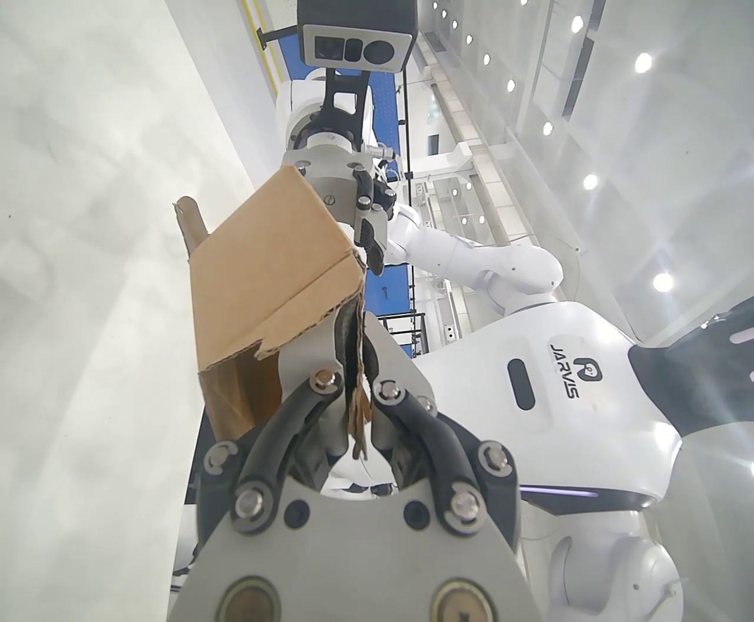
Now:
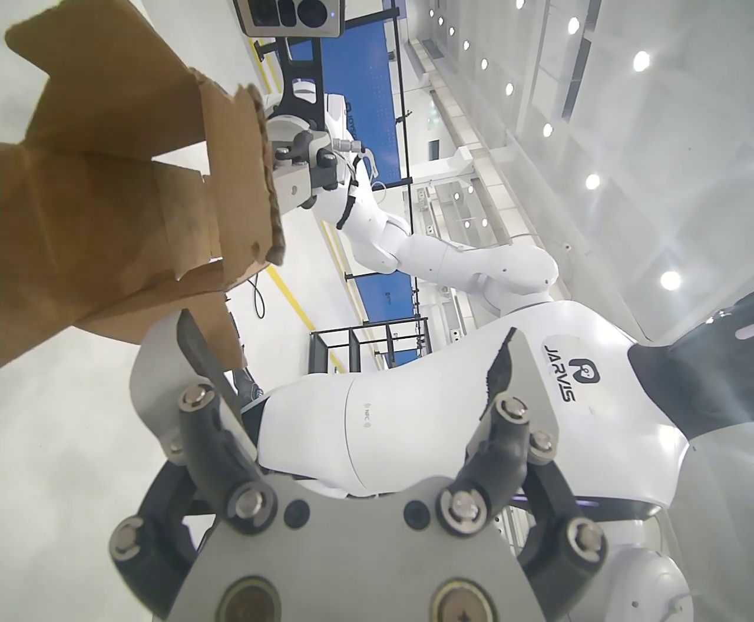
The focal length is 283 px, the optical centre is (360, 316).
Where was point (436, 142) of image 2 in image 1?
[435, 137]
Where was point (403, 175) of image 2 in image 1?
[404, 170]
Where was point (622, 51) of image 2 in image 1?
[625, 52]
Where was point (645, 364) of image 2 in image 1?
[644, 364]
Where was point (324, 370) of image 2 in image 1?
hidden
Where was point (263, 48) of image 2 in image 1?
[266, 35]
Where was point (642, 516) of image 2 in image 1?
[637, 507]
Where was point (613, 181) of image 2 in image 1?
[610, 182]
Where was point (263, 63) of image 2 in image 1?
[265, 51]
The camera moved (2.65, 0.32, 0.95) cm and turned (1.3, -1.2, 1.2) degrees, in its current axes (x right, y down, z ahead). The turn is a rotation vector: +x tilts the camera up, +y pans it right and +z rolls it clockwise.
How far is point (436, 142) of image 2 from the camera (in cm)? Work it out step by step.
In image 1: (435, 137)
Lens distortion: small
Without the rotation = (435, 137) rotated by (-1.3, 1.2, -1.2) degrees = (437, 143)
Shift in x = 437 - 436 = 1 px, too small to triangulate
Depth by eye ≈ 603.5 cm
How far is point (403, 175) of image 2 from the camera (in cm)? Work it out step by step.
In image 1: (404, 170)
Lens distortion: small
Without the rotation = (404, 170) rotated by (-1.3, 1.2, -1.2) degrees = (407, 177)
Shift in x = 407 - 403 = 4 px, too small to triangulate
Depth by eye ≈ 318.9 cm
